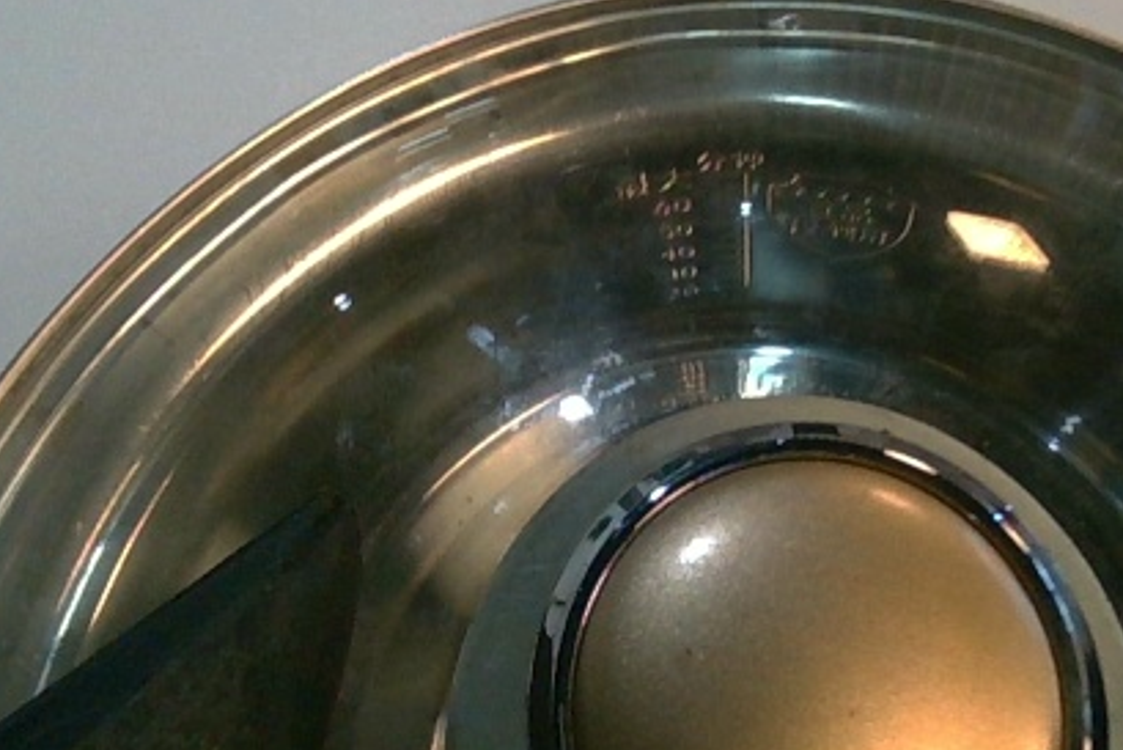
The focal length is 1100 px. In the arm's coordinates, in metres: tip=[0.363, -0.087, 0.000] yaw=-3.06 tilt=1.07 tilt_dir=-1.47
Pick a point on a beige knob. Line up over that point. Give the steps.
Beige knob: at (819, 721)
Going straight down, the gripper lands at: (802, 540)
Error right in the image ≈ 0.001 m
Error up in the image ≈ -0.018 m
Image right, in the arm's axes = (cos(yaw), sin(yaw)) = (cos(-3.06), sin(-3.06)) = (-0.997, -0.082)
Image up, in the arm's axes = (-sin(yaw), cos(yaw)) = (0.082, -0.997)
Move = error right * image right + error up * image up = 0.001 * (-0.997, -0.082) + (-0.018) * (0.082, -0.997) = (-0.002, 0.018) m
Target = tip + move = (0.363, -0.087) + (-0.002, 0.018) = (0.361, -0.069) m
Length of the move = sqrt((-0.002)^2 + 0.018^2) = 0.018 m
Lined up already (within 0.02 m)? 0.018 < 0.02, so yes
